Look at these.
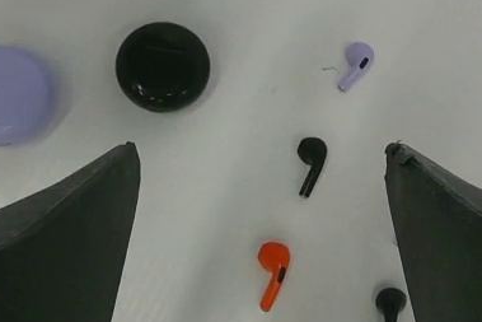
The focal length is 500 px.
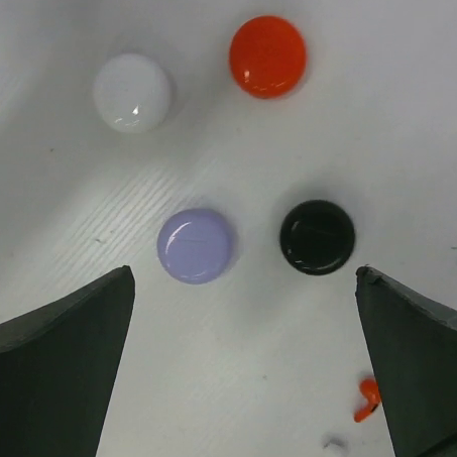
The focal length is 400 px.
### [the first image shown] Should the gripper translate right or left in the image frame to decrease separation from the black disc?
left

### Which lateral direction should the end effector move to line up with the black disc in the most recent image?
right

